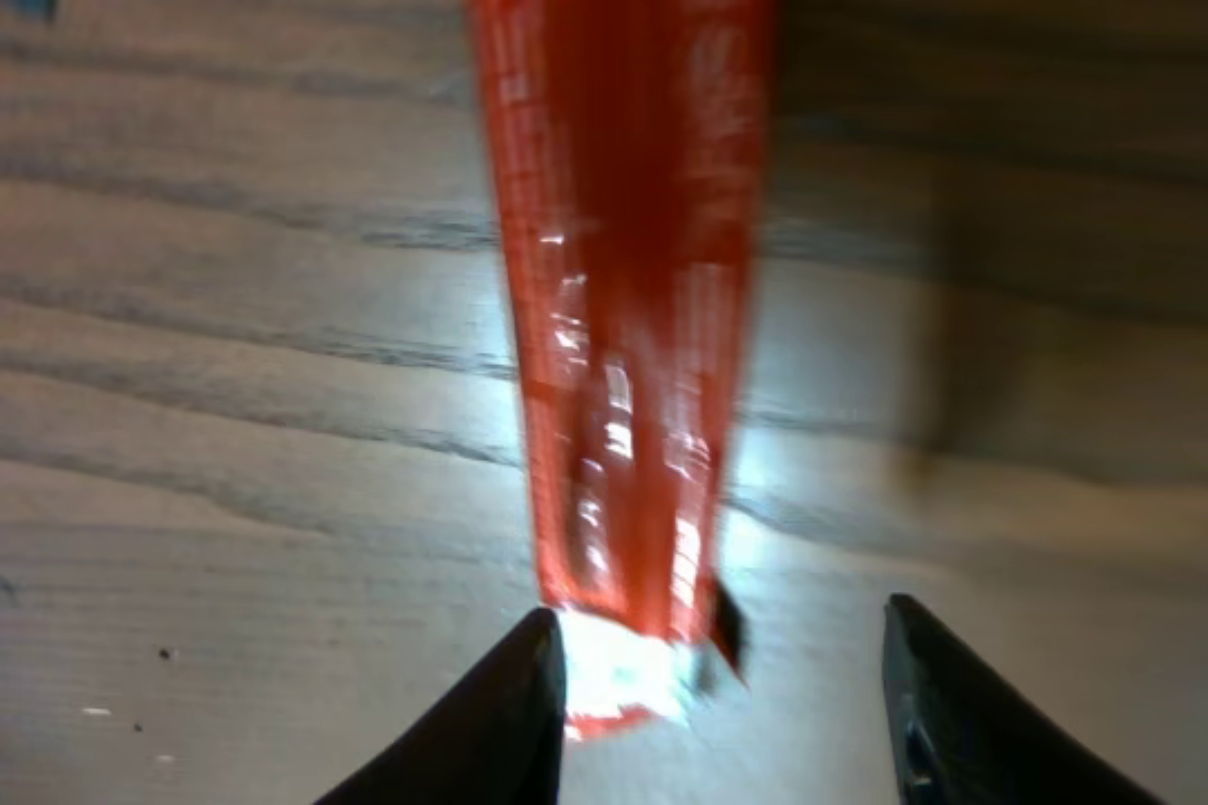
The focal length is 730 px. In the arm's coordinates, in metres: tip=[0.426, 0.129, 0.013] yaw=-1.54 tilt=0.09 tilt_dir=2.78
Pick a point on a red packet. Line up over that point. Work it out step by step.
Red packet: at (623, 79)
Where the gripper would land: (713, 565)
Offset right in the picture ≈ -0.010 m
Offset up in the picture ≈ 0.068 m
Picture right, in the arm's axes = (cos(yaw), sin(yaw)) = (cos(-1.54), sin(-1.54)) = (0.031, -1.000)
Picture up, in the arm's axes = (-sin(yaw), cos(yaw)) = (1.000, 0.031)
Move = offset right × picture right + offset up × picture up = -0.010 × (0.031, -1.000) + 0.068 × (1.000, 0.031) = (0.068, 0.012) m
New position = tip + move = (0.426, 0.129) + (0.068, 0.012) = (0.494, 0.141) m
Distance to move = √(0.068² + 0.012²) = 0.069 m
Lined up already (within 0.02 m)? 0.069 ≥ 0.02, so no
